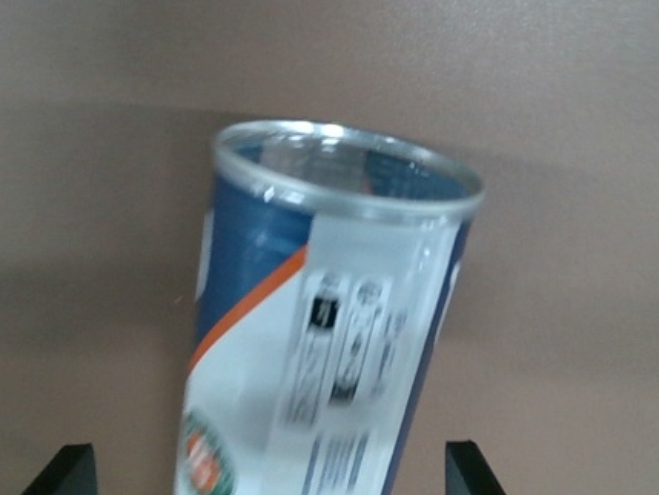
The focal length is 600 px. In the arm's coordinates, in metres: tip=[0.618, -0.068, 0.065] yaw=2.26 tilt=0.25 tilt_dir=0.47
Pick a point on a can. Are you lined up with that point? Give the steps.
Can: pixel (332, 242)
Going straight down, the gripper lands at: (271, 452)
Offset right in the picture ≈ 0.017 m
Offset up in the picture ≈ 0.064 m
Picture right, in the arm's axes = (cos(yaw), sin(yaw)) = (cos(2.26), sin(2.26)) = (-0.636, 0.772)
Picture up, in the arm's axes = (-sin(yaw), cos(yaw)) = (-0.772, -0.636)
Move = offset right * picture right + offset up * picture up = 0.017 * (-0.636, 0.772) + 0.064 * (-0.772, -0.636) = (-0.060, -0.028) m
New position = tip + move = (0.618, -0.068) + (-0.060, -0.028) = (0.558, -0.096) m
Distance to move = sqrt((-0.060)^2 + (-0.028)^2) = 0.066 m
Lined up (within 0.02 m)? 0.066 >= 0.02, so no
